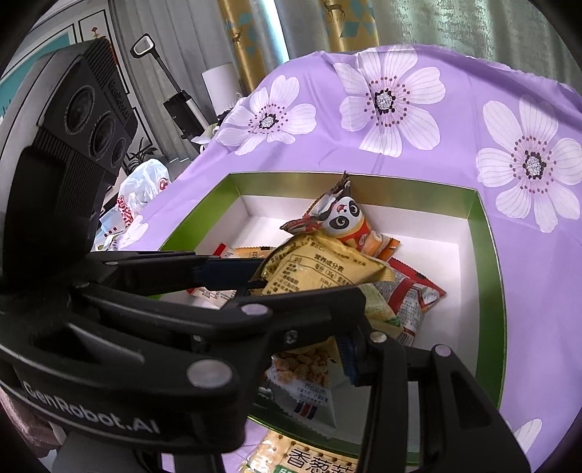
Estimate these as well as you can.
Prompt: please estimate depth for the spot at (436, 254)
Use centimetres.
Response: Roughly 18.9 centimetres.

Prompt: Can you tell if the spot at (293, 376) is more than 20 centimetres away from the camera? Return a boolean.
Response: False

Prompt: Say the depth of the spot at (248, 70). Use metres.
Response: Roughly 0.866 metres.

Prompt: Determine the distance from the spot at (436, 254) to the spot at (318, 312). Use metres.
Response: Roughly 0.183 metres.

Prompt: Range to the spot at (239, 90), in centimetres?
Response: Roughly 90.7 centimetres.

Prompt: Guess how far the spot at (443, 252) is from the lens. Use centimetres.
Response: Roughly 18.7 centimetres.

